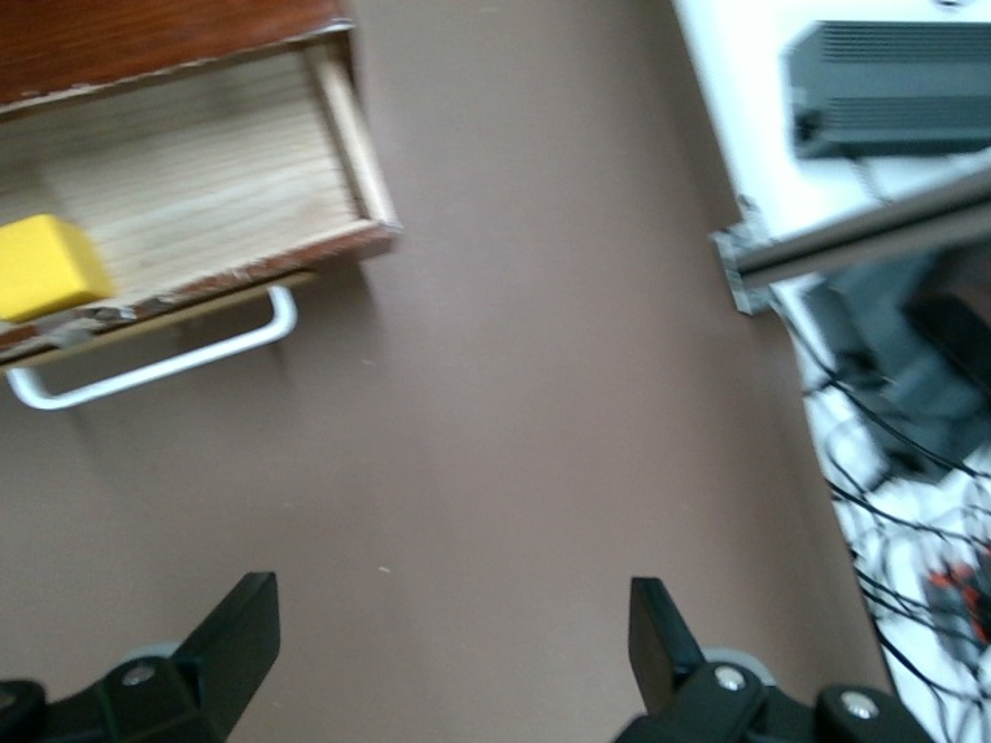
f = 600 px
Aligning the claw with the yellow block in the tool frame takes 24.1 centimeters left and 9.7 centimeters up.
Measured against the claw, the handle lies left.
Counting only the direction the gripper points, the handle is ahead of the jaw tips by 21.9 centimeters.
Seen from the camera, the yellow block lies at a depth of 33.7 centimeters.
